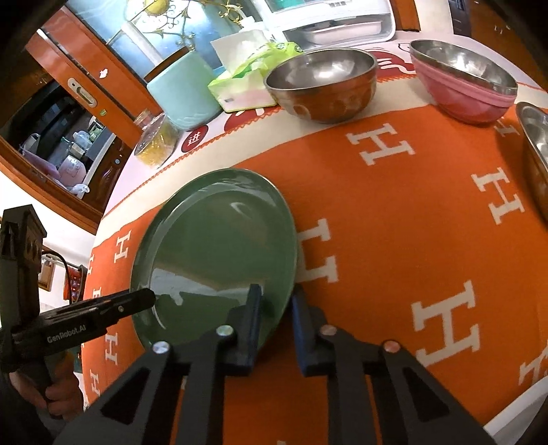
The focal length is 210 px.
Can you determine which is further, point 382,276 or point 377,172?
point 377,172

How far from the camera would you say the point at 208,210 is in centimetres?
18.8

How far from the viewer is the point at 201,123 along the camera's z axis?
0.960ft

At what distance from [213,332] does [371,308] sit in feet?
0.281

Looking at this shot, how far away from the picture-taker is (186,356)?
6.6cm

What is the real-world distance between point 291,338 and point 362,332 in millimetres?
43

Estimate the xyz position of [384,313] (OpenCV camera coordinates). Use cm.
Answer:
(6.3, 4.4, 10.2)

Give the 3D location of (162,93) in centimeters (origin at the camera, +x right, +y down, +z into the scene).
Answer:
(-17.3, -21.9, 23.3)

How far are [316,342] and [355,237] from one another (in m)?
0.077

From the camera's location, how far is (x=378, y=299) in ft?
0.350

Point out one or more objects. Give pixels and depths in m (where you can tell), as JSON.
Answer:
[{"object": "copper-toned steel bowl", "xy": [324, 85], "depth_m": 0.122}, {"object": "pink bowl", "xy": [462, 89]}, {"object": "orange cloth", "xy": [393, 239], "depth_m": 0.116}]

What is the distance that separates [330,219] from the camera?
0.141 meters

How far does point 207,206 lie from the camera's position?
0.623 ft

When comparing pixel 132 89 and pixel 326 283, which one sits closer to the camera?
pixel 326 283

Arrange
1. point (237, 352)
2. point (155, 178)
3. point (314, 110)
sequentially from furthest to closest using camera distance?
point (155, 178), point (314, 110), point (237, 352)

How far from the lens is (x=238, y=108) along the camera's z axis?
0.262 metres

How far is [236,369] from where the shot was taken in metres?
0.065

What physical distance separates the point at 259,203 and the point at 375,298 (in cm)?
10.8
